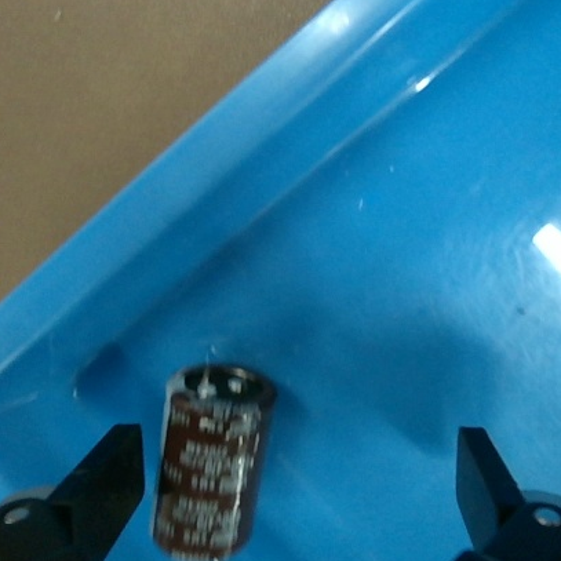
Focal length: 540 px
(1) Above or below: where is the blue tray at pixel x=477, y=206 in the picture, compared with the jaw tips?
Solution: The blue tray at pixel x=477, y=206 appears above the jaw tips in the picture.
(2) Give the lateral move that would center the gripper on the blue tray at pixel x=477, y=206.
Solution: Roughly 5.0 centimeters to the right.
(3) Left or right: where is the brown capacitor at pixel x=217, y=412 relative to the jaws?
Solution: Left for the brown capacitor at pixel x=217, y=412.
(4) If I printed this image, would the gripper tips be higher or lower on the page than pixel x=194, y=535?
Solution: In the image, the gripper tips appear higher than pixel x=194, y=535.
